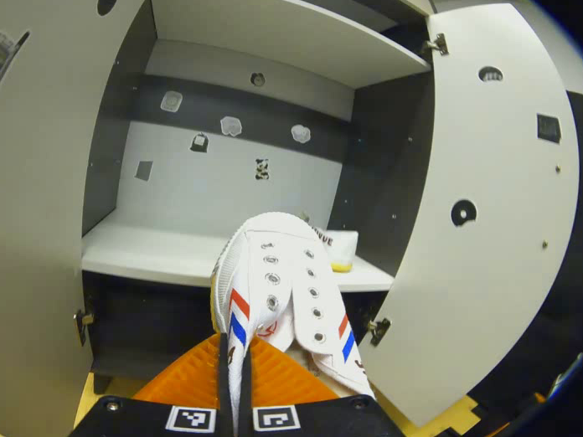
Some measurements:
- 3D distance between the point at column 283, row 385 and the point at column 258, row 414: 2.6 centimetres
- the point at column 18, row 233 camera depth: 11.0 centimetres
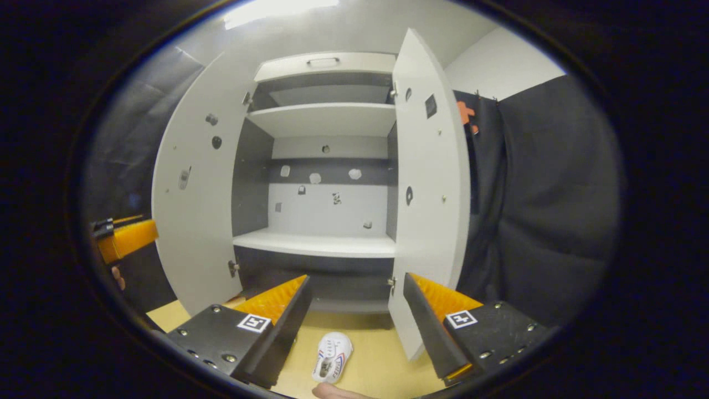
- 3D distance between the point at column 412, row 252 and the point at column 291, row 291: 24.1 centimetres
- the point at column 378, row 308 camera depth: 40.2 centimetres
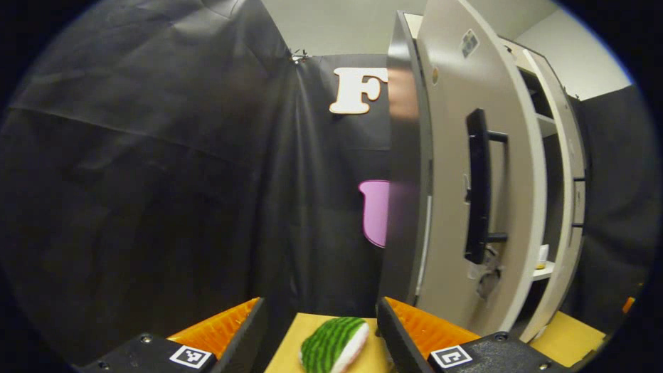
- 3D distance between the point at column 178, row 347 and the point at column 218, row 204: 41.6 centimetres
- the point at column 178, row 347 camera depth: 5.3 centimetres
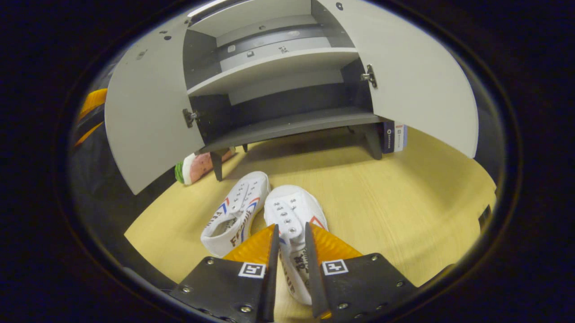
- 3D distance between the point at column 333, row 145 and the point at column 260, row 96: 34.3 centimetres
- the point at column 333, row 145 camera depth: 43.9 centimetres
